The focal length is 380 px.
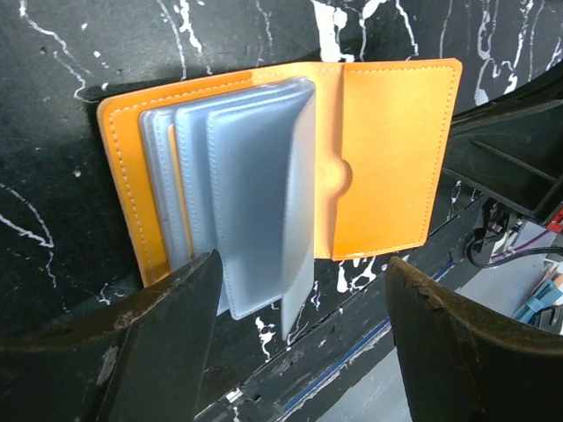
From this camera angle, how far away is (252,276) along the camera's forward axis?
16.5cm

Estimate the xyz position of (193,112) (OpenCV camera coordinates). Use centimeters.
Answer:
(-2.8, -3.2, 12.6)

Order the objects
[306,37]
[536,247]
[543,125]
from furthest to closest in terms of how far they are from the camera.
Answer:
[536,247], [543,125], [306,37]

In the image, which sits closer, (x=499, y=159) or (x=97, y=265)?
(x=97, y=265)

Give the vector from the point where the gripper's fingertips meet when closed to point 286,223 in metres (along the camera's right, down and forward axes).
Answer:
(-0.005, -0.014, 0.011)

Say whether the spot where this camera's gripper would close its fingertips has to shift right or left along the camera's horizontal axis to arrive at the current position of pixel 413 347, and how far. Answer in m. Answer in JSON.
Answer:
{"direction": "right", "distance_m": 0.030}

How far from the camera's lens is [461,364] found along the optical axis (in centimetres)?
7.2

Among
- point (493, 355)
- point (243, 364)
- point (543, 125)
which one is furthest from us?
point (243, 364)

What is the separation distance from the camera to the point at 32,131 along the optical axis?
114mm

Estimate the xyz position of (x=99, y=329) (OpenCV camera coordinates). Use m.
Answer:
(-0.035, 0.023, 0.075)

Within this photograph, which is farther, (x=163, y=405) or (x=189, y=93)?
(x=189, y=93)

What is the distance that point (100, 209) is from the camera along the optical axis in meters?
0.137

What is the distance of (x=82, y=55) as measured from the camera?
114 mm

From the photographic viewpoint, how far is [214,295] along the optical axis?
0.136 metres

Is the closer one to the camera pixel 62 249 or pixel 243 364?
pixel 62 249

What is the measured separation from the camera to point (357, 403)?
0.379m

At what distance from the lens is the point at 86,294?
147 mm

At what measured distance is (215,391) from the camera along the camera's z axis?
8.81 inches

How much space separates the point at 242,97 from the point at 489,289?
51.5 centimetres

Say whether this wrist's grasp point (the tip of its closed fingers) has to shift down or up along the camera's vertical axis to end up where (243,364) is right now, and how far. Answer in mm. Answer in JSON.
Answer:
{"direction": "down", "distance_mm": 73}

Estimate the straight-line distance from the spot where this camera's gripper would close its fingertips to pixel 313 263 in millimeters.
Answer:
80

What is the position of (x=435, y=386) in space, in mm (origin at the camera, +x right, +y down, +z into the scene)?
(36, 41, 86)

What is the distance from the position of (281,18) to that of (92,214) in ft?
0.328

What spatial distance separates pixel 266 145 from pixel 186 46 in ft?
0.139

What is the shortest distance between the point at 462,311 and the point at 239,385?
18.8 cm

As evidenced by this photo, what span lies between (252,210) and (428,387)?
0.088 m

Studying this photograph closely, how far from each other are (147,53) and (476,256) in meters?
0.391
